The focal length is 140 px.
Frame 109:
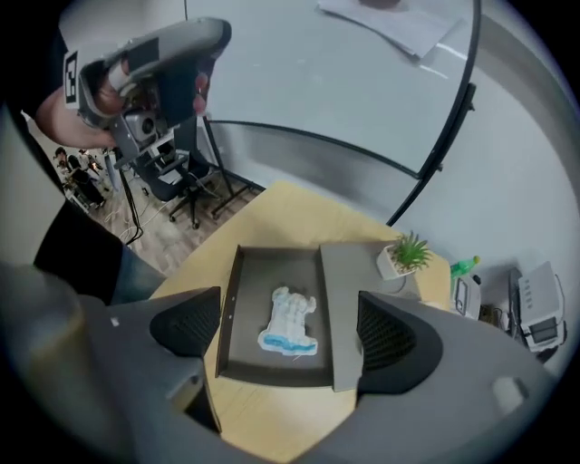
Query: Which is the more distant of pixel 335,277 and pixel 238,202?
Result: Measured from the camera, the farther of pixel 335,277 and pixel 238,202 is pixel 238,202.
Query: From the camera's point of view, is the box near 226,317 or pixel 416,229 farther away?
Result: Seen from the camera, of pixel 416,229 and the box near 226,317 the further one is pixel 416,229.
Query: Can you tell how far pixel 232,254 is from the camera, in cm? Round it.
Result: The depth of pixel 232,254 is 30cm.
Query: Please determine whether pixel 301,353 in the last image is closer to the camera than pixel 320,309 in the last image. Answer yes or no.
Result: Yes.
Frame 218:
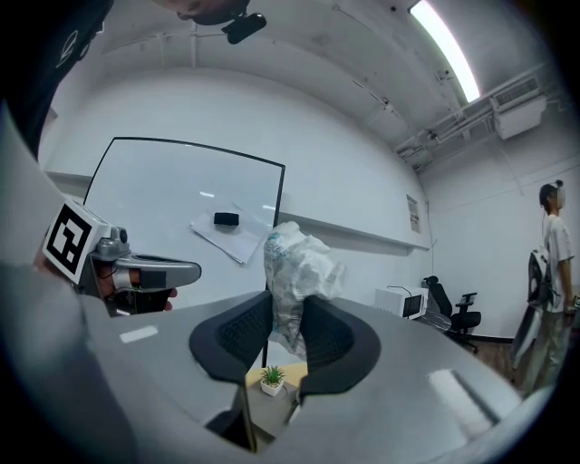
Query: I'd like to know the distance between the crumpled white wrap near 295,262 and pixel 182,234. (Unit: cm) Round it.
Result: The distance separating the crumpled white wrap near 295,262 and pixel 182,234 is roughly 66cm.
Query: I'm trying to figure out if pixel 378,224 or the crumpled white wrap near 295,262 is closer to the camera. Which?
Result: Depth-wise, of pixel 378,224 and the crumpled white wrap near 295,262, the nearer is the crumpled white wrap near 295,262.
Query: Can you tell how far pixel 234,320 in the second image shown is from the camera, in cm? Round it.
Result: Along the camera's viewing axis, pixel 234,320 in the second image shown is 6cm out.
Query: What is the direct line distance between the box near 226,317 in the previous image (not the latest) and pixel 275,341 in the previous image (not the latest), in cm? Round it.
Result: The distance of the box near 226,317 in the previous image (not the latest) from pixel 275,341 in the previous image (not the latest) is about 9cm.
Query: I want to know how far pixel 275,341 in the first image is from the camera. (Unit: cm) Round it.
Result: The camera sees pixel 275,341 in the first image at a depth of 18cm.
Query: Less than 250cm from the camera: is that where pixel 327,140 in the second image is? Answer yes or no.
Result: Yes.
